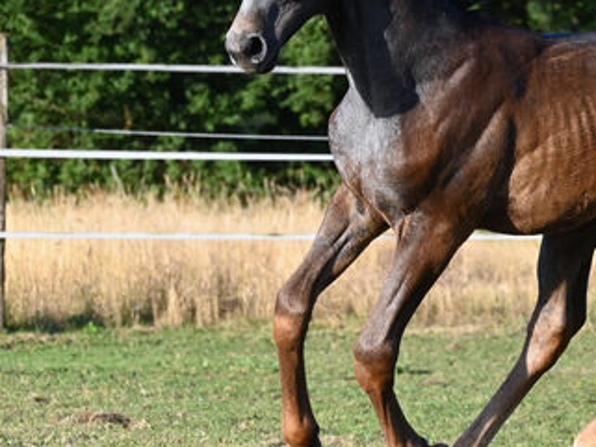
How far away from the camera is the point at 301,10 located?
179 inches

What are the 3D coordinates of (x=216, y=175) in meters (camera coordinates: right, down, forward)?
(-1.23, -0.73, 23.41)

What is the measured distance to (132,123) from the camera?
78.6ft

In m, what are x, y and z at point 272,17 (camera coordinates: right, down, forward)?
(-0.08, -0.60, 4.46)

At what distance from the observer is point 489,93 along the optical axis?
4825mm

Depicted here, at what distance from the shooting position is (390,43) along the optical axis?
4789 millimetres

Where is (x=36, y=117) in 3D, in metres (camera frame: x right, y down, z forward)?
(-4.00, -1.62, 23.86)

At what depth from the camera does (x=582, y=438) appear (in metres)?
5.08

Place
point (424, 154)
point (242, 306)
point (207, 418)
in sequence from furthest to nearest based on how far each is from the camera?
point (242, 306)
point (207, 418)
point (424, 154)

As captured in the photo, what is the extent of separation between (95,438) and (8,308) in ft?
14.9

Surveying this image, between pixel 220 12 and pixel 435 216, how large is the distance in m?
19.1

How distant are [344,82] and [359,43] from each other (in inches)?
719

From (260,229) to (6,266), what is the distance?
2106 millimetres

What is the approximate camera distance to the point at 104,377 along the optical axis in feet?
29.5

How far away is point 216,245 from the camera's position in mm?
12106

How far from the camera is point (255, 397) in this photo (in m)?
8.30

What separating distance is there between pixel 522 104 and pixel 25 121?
19.7 metres

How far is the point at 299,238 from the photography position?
10.9 m

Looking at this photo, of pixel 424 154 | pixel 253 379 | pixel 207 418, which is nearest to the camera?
pixel 424 154

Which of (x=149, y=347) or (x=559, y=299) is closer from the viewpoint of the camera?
(x=559, y=299)

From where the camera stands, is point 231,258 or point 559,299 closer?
point 559,299

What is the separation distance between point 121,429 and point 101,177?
16618 mm

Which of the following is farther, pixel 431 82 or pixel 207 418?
pixel 207 418
